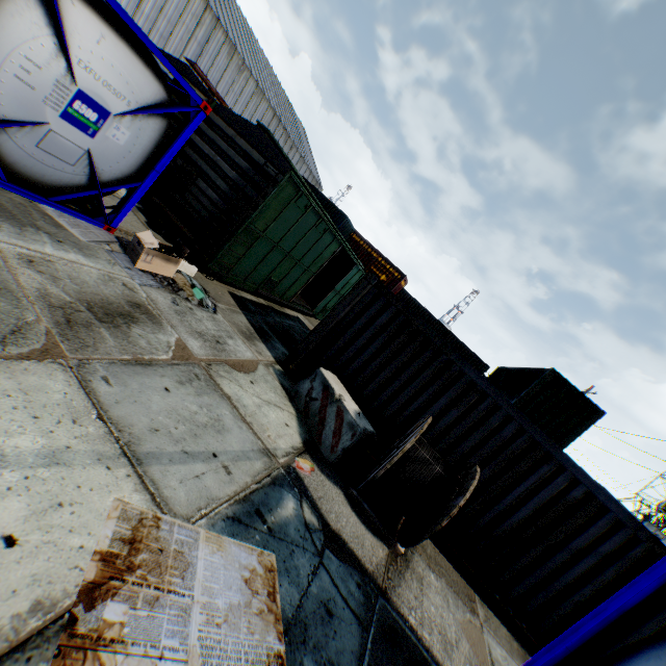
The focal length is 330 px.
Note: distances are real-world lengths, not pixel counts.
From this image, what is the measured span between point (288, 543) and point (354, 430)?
2.37 meters

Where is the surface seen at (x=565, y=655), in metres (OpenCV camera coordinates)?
(2.07, 2.87, 2.97)

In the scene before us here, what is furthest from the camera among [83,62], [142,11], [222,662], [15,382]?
[142,11]

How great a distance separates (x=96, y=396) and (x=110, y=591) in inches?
68.7

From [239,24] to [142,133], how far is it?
45785mm

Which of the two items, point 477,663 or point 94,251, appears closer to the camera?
point 477,663

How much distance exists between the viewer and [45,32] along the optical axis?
4.14 meters

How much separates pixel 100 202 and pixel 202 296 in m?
2.50

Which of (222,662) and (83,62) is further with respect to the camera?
(83,62)

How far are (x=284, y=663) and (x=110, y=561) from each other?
5.18ft

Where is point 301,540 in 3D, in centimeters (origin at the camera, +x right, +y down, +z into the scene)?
(-37, 239, 383)

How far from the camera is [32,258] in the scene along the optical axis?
163 inches

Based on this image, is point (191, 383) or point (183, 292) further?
point (183, 292)

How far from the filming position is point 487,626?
18.3 feet

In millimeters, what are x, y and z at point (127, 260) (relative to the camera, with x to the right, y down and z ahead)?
(-3756, -1322, 6086)

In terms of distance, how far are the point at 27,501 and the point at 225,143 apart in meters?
9.01

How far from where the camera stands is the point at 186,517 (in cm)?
297

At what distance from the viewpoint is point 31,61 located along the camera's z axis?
4.20m

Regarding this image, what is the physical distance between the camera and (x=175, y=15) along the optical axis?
27188mm

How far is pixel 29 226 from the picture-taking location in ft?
15.1

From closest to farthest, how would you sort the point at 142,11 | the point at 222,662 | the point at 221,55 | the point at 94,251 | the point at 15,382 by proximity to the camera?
the point at 222,662, the point at 15,382, the point at 94,251, the point at 142,11, the point at 221,55

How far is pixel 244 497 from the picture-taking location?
12.1 feet

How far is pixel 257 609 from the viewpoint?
110 inches
